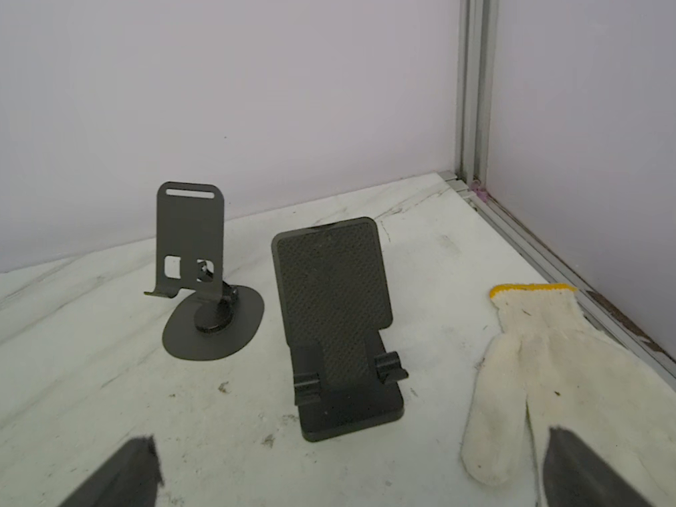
* **fingertip-to-black padded stand at column 327, row 260 lateral offset (centimeters):** 0.8 left
* **TCP advance needed to reach the black padded stand at column 327, row 260 (centimeters):** 17.6
